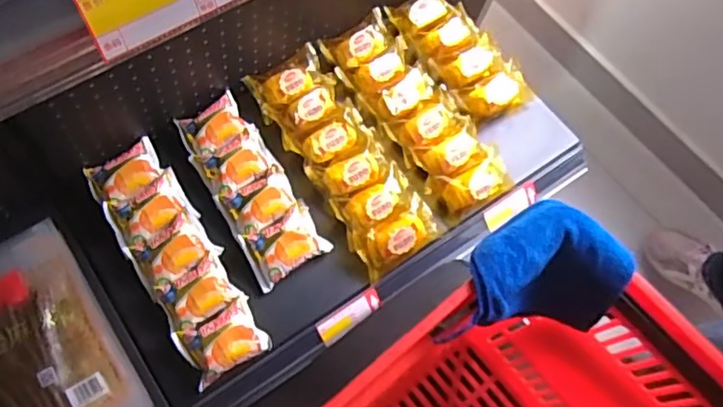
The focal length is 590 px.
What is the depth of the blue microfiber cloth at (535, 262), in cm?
51.5
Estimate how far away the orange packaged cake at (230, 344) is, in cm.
72.8
